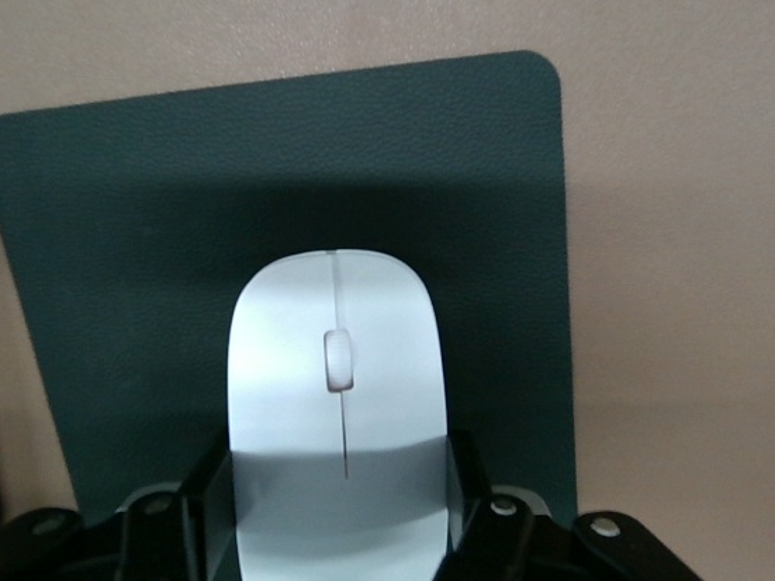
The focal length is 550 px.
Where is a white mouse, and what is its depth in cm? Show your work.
Pixel: (335, 363)
Edge pixels: (228, 415), (445, 415)
Size in the image = 445 - 228 = 217 px
True size: about 5.7 cm
Distance = focal length * true size / size in the image = 550 * 5.7 / 217 = 14.4 cm
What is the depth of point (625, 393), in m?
0.18
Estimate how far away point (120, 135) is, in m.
0.15
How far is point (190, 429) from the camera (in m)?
0.17
